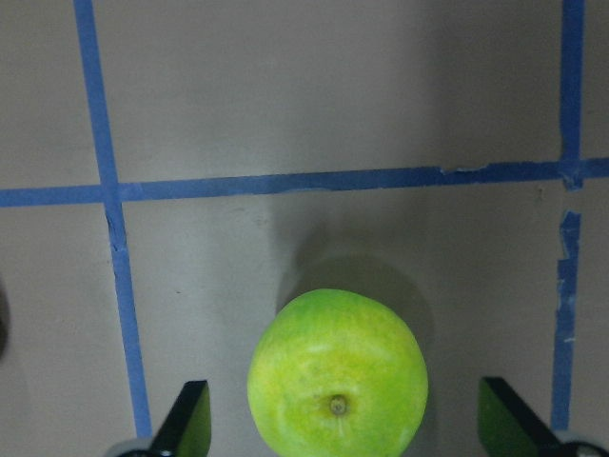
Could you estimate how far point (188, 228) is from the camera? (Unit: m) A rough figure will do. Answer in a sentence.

Point (188, 228) sits 0.24m from the camera.

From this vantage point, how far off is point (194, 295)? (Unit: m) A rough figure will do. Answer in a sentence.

Relative to the camera, point (194, 295) sits at a depth of 0.25m.

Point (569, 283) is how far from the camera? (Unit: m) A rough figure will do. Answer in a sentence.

Point (569, 283) lies at roughly 0.23m from the camera.

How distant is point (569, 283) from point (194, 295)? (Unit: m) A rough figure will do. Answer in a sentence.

The real-world distance between point (194, 295) and point (569, 283) is approximately 0.20m.

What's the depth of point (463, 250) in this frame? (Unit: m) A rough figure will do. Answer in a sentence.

Point (463, 250) lies at roughly 0.23m from the camera.

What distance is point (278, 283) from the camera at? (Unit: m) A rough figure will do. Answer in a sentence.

The distance between the camera and point (278, 283) comes out to 0.24m.

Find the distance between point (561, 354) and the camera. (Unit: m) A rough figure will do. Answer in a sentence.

The depth of point (561, 354) is 0.24m.

